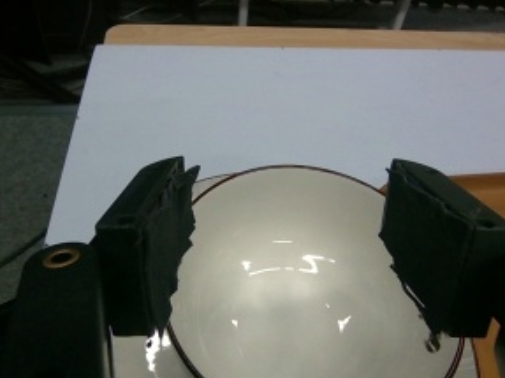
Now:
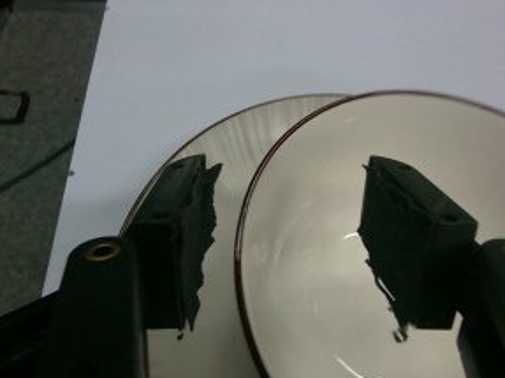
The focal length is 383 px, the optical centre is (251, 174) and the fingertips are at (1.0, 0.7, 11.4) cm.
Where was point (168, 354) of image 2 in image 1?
[128, 374]
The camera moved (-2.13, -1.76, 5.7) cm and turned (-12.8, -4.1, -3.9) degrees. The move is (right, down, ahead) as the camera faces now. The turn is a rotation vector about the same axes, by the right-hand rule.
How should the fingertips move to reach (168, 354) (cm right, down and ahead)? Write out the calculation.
Match in image 1: (128, 374)
Lens distortion: small
Without the rotation = (128, 374) rotated by (12.8, 4.1, 3.9) degrees = (157, 265)
Shift in y = 265 - 354 = -89 px
Pixels from centre = 265 - 174 = 91 px
Depth = (focal length × move down - pixels from centre × move ahead) / shift = (383 × (-1.76) - 91 × 5.7) / (-89) = (-674.08 - 518.7) / (-89) = -1192.78 / (-89) = 13.4 cm
Right of the camera = (x - centre x) × depth / focal length = (168 - 251) × 13.4 / 383 = -2.9 cm
Down from the camera = (y - centre y) × depth / focal length = (354 - 174) × 13.4 / 383 = 6.3 cm
Offset = (right, down, depth) - fingertips = (-2.9, 6.3, 13.4) - (1.0, 0.7, 11.4) = (-3.9, 5.6, 2.0) cm
Between the fingers? no
